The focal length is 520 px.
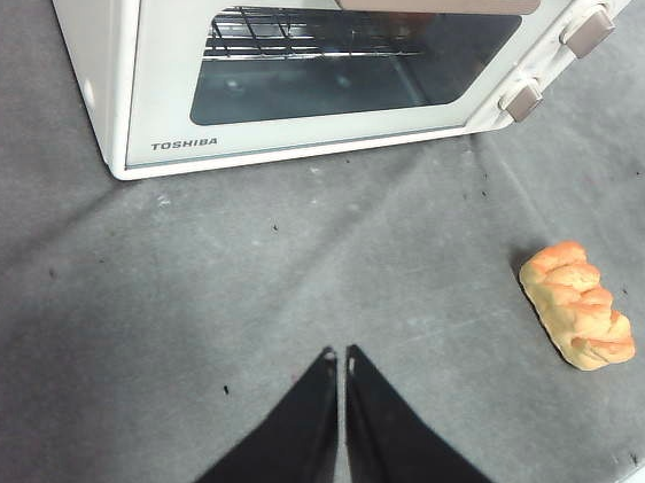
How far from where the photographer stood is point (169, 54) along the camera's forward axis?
0.840ft

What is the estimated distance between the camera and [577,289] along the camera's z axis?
42.1 cm

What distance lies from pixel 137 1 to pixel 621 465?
1.471 feet

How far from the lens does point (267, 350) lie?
0.340m

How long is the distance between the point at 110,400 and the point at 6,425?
4.9cm

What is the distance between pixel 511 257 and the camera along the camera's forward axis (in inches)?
18.32

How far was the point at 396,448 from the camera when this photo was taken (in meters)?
0.077

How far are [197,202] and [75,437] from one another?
0.167m

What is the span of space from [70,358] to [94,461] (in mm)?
57

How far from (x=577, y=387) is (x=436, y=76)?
0.947 ft

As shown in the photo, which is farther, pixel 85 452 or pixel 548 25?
pixel 548 25

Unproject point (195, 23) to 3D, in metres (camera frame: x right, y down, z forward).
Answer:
(-0.059, -0.102, 0.245)

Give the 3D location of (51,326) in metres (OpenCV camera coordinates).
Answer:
(-0.153, 0.048, 0.302)

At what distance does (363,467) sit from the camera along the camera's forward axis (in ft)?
0.282

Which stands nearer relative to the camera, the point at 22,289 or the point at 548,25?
the point at 22,289

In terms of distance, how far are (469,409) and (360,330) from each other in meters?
0.097

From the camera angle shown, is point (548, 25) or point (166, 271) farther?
point (548, 25)

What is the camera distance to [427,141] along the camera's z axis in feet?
1.646

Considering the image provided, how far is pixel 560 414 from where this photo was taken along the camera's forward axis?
40.1 cm

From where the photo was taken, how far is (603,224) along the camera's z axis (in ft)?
1.779

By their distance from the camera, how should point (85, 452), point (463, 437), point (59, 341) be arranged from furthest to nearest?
point (463, 437)
point (59, 341)
point (85, 452)

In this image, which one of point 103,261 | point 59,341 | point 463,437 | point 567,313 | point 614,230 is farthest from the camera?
point 614,230

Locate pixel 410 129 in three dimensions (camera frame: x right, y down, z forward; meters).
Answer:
(0.075, -0.096, 0.439)
